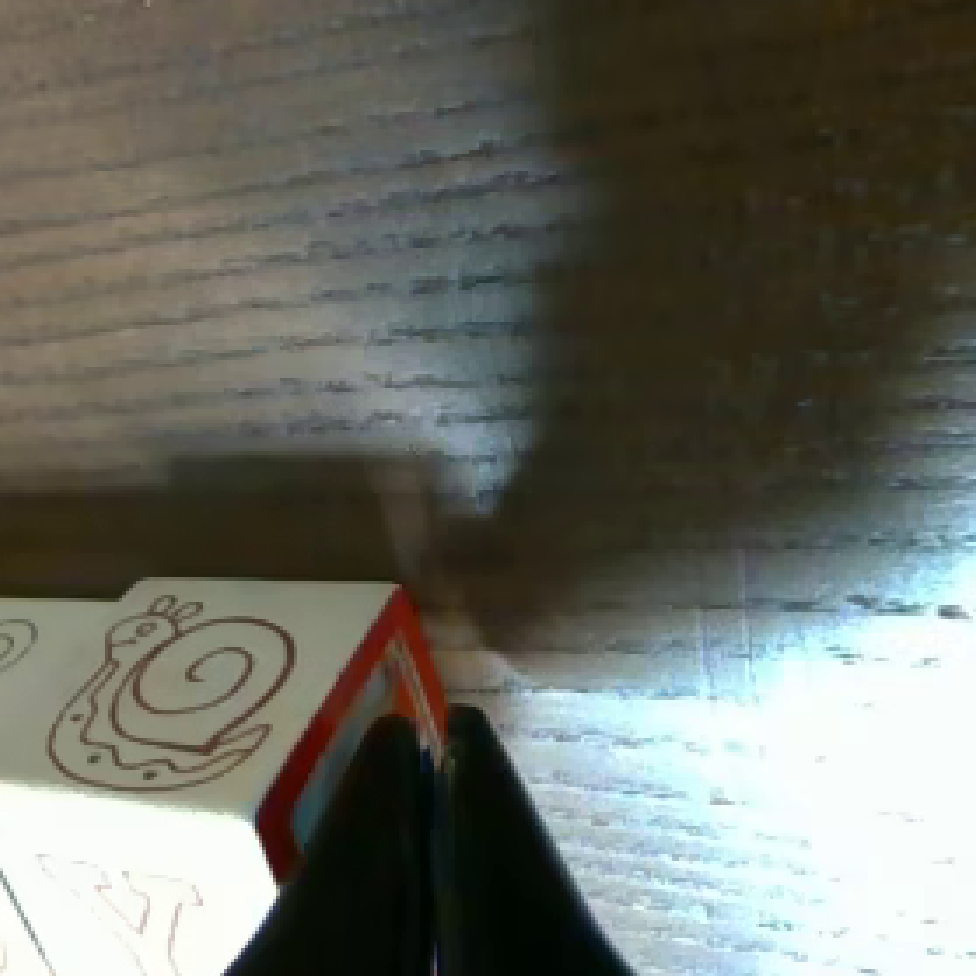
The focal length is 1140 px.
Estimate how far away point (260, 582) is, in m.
0.110
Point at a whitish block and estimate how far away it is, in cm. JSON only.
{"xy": [152, 781], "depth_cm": 8.9}
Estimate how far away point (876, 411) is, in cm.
7.9
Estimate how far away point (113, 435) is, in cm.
11.0
